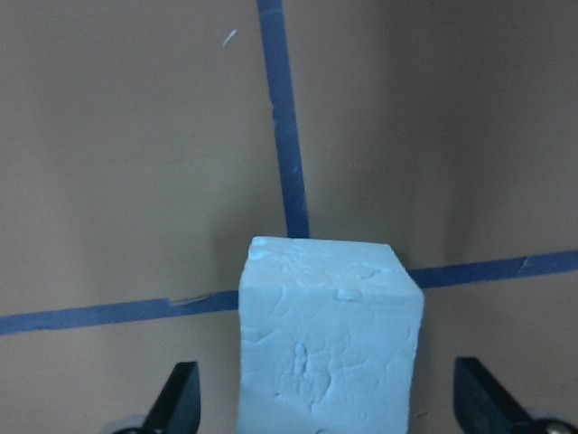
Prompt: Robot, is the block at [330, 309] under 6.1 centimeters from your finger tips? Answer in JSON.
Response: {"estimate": true}

